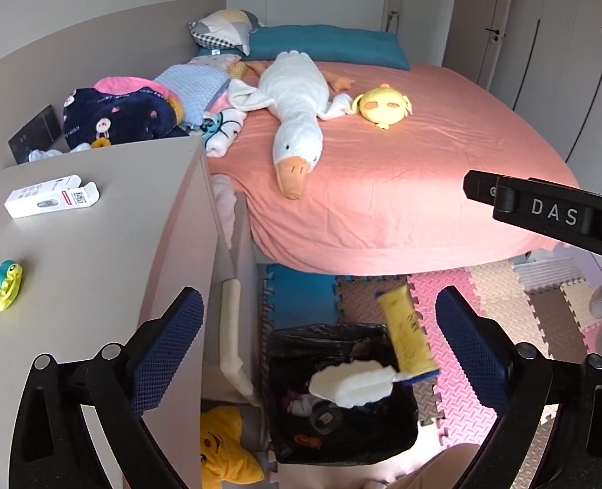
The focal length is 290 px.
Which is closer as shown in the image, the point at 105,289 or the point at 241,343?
the point at 105,289

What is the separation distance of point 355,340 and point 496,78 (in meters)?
2.588

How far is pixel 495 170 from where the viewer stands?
80.9cm

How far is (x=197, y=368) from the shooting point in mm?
303

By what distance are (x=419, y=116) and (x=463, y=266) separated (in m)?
0.662

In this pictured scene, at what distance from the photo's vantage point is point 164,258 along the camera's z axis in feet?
0.777

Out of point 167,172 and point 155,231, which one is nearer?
point 155,231

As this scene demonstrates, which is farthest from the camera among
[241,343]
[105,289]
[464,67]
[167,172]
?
[464,67]

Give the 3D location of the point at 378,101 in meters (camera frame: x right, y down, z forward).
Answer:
(0.275, -0.515, 0.916)

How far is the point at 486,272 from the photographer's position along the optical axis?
1.077 meters

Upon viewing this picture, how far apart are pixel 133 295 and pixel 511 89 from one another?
276.0cm

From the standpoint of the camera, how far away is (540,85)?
1338mm

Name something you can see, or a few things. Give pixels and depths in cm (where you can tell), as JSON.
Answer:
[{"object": "white carton", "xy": [50, 202]}, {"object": "white goose plush", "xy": [297, 116], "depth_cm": 76.5}, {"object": "yellow chick plush", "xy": [382, 105], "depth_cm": 91.3}, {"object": "yellow snack wrapper", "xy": [406, 341], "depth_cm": 32.4}, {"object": "black bin bag", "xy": [292, 386], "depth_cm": 77.0}]

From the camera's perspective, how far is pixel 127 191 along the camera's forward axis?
0.271 m

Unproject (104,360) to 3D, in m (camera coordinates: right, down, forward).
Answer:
(-0.058, 0.035, 0.065)

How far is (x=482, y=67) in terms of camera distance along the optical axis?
6.154ft

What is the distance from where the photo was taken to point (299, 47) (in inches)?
57.45

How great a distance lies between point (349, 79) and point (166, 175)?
1317 mm
